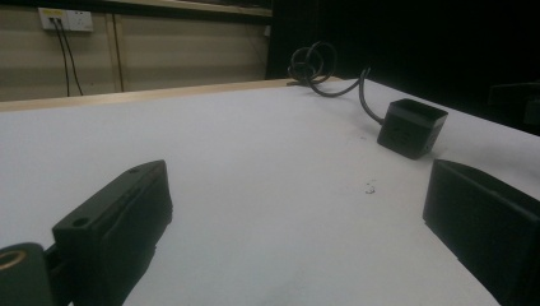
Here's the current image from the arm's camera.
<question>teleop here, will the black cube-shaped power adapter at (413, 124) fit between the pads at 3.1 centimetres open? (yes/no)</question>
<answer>no</answer>
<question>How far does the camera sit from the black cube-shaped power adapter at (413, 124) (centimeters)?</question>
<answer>33.1 centimetres</answer>
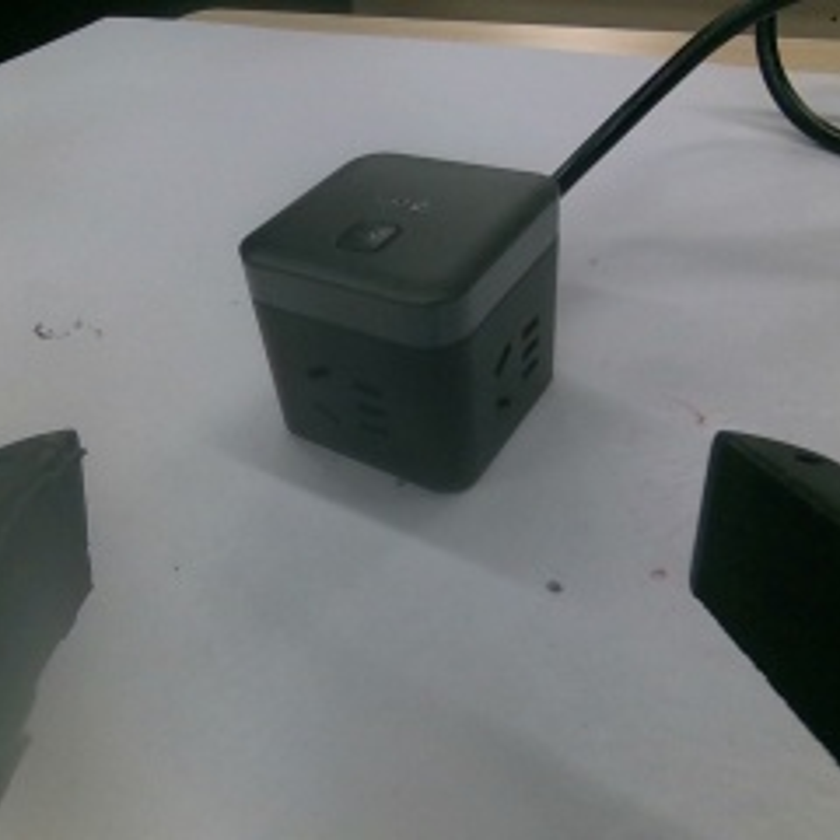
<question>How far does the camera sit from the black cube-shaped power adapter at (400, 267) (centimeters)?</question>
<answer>15.8 centimetres</answer>
